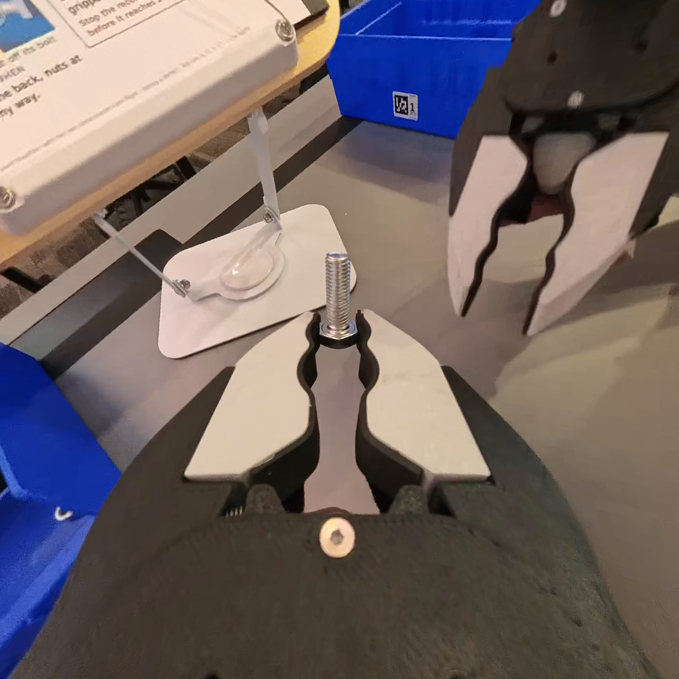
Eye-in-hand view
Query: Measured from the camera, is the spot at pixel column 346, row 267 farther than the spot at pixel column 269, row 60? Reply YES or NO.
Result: NO.
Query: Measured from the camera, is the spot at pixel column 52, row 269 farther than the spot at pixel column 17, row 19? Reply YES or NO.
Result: YES.
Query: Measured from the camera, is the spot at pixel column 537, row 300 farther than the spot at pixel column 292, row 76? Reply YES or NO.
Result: NO.
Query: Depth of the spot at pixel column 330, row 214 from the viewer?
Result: 36.3 cm.
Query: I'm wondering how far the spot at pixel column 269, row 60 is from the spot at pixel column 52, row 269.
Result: 234.9 cm.
